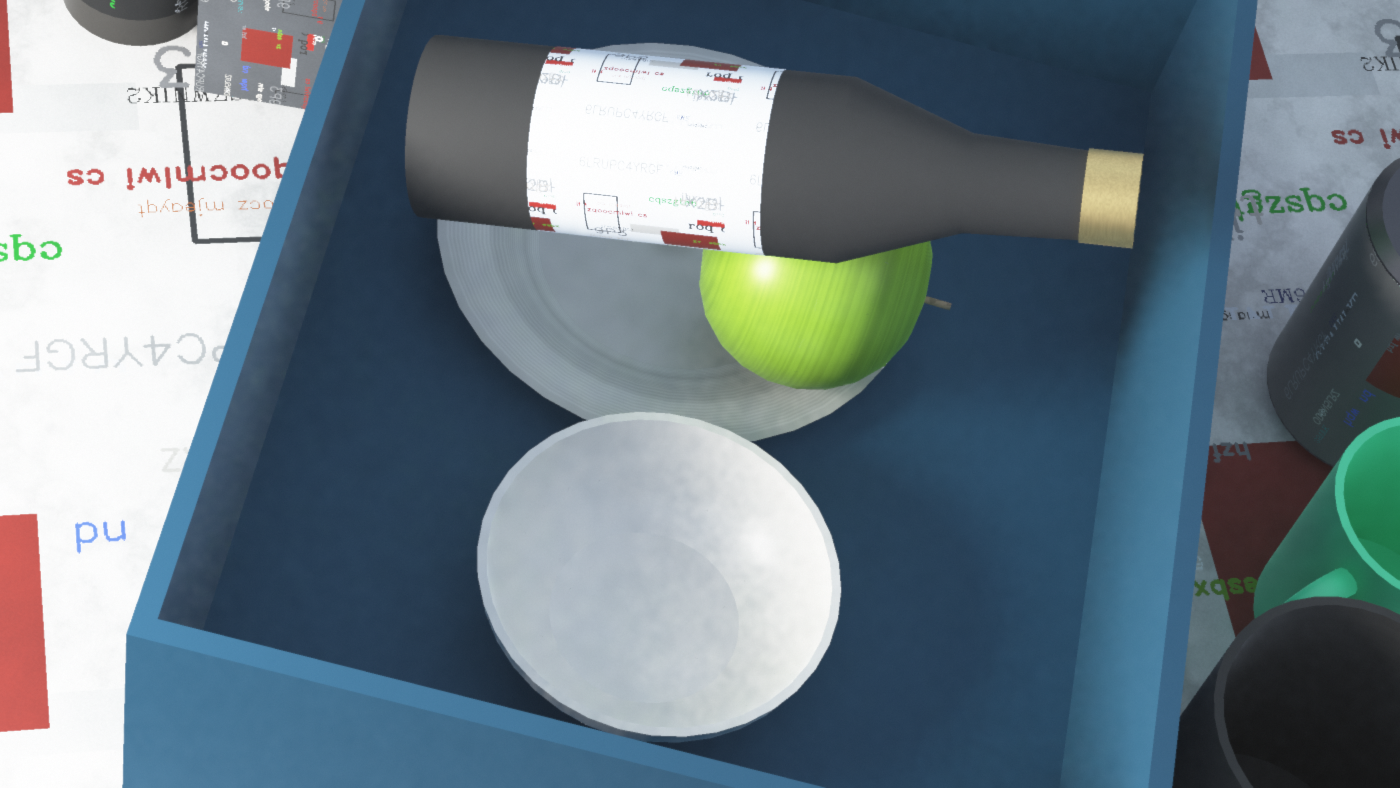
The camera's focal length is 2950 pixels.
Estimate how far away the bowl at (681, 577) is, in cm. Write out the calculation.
Physical span ≈ 11.8 cm
Edge pixels: (478, 577), (839, 577)
Span in pixels = 839 - 478 = 361 px
Distance = focal length * physical span / span in pixels = 2950 * 11.8 / 361 = 96.4 cm
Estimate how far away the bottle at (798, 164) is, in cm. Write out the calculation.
Physical span ≈ 23.1 cm
Edge pixels: (407, 123), (1137, 200)
Span in pixels = sqrt((1137 - 407)^2 + (200 - 123)^2) = 734 px
Distance = focal length * physical span / span in pixels = 2950 * 23.1 / 734 = 92.8 cm
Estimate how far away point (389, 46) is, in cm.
108.5
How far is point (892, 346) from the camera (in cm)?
99.6
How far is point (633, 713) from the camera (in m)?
0.959
